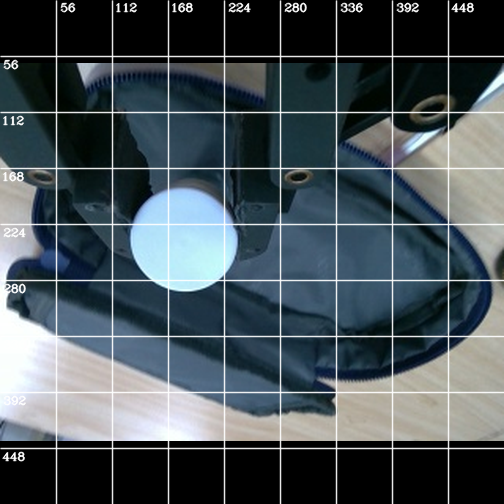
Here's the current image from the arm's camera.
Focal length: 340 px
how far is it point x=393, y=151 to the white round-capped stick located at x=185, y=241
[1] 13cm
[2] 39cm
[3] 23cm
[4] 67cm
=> 1
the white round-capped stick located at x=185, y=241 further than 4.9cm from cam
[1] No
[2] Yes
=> 2
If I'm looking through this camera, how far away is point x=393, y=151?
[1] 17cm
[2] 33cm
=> 1
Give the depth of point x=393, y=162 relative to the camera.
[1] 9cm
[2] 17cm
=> 2
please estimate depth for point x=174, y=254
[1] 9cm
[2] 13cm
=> 1
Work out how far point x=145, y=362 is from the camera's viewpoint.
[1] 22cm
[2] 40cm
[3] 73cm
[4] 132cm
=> 1
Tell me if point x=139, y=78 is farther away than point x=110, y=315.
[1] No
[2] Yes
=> 1
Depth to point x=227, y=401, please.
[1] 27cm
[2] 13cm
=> 1
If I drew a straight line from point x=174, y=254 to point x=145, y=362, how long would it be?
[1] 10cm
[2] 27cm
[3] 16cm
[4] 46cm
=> 3
